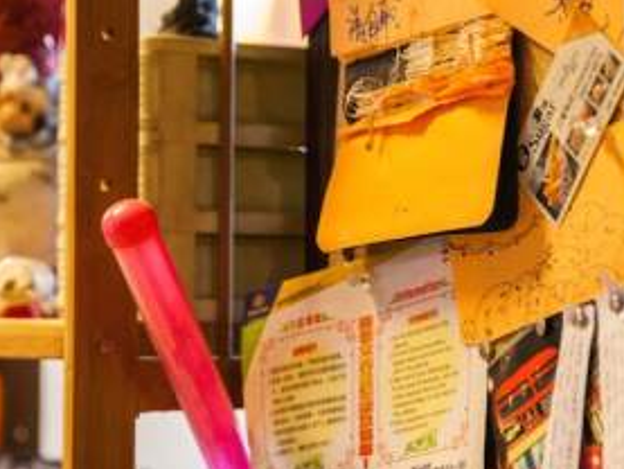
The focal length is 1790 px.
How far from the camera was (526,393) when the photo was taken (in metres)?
0.93

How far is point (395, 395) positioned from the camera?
3.35 feet

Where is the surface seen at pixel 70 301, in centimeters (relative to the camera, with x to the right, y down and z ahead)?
(-15, 4, 109)

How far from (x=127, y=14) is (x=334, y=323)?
0.23 metres

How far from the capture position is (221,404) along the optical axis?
1081 mm

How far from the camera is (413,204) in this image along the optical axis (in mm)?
993

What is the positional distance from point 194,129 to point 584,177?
37cm

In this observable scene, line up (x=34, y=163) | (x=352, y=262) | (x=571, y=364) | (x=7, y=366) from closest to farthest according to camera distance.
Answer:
(x=571, y=364)
(x=352, y=262)
(x=34, y=163)
(x=7, y=366)

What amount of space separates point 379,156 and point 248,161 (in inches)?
7.2

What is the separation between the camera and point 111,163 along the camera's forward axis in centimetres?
110

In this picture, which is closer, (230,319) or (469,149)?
(469,149)

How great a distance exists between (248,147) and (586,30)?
357 mm

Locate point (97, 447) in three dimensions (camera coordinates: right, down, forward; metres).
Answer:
(-0.13, 0.13, 1.09)

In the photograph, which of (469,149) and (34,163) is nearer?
(469,149)

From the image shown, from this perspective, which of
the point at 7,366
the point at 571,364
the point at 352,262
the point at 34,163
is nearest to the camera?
the point at 571,364

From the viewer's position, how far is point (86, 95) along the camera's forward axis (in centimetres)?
110

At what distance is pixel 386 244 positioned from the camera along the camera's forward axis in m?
1.03

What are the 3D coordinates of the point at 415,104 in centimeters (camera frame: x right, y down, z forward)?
(6, -7, 101)

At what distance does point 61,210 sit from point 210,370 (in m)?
0.22

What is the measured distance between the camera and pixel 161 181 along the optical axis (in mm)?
1182

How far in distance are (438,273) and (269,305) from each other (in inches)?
7.1

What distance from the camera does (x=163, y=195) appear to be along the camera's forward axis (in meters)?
1.18

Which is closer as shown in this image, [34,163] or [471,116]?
[471,116]
